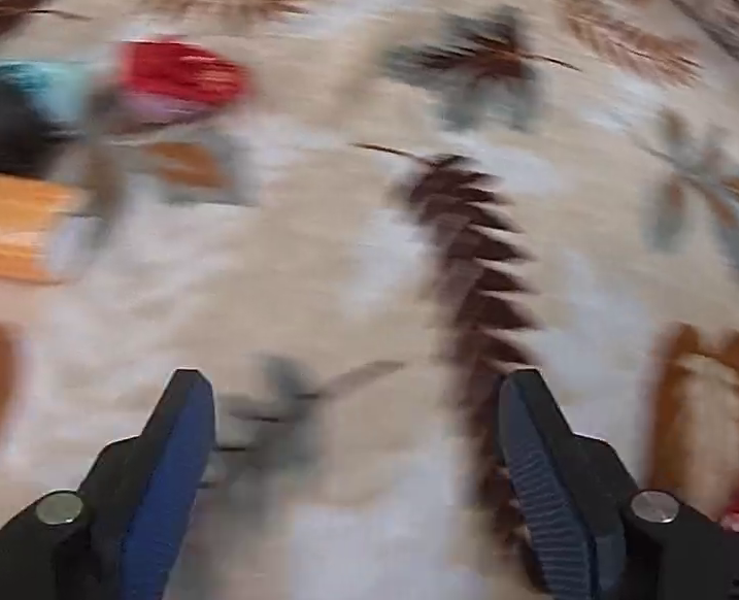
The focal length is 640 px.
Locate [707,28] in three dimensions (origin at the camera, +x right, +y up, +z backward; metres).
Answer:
(0.356, 0.271, -0.548)

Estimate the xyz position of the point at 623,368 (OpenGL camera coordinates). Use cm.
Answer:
(11.9, -3.4, -28.1)

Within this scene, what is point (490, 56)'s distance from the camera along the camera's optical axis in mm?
424

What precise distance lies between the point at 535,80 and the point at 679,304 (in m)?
0.195

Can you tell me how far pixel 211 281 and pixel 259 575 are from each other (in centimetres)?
12.8

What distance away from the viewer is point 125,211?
0.286 meters

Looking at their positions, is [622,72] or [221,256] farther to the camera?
[622,72]

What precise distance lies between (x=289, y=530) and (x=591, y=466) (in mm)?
153

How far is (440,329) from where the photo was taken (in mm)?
276

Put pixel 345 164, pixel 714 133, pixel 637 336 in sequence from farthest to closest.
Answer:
1. pixel 714 133
2. pixel 345 164
3. pixel 637 336

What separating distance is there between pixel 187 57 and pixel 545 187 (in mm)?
216

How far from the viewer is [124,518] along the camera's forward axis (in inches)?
3.16

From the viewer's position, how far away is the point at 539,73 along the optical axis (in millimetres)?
424

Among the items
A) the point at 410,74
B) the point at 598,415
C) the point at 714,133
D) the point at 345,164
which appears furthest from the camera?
the point at 714,133

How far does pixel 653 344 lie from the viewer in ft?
0.961

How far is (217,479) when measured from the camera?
0.717 ft

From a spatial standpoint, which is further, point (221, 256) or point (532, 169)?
point (532, 169)

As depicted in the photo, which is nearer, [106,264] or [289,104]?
[106,264]

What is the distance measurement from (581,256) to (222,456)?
20.5 cm

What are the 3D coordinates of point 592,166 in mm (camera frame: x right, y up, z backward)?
(137, 79, -367)

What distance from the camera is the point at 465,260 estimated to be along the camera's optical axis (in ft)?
0.991

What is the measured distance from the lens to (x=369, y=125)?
0.354m

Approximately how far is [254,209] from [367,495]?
5.79 inches
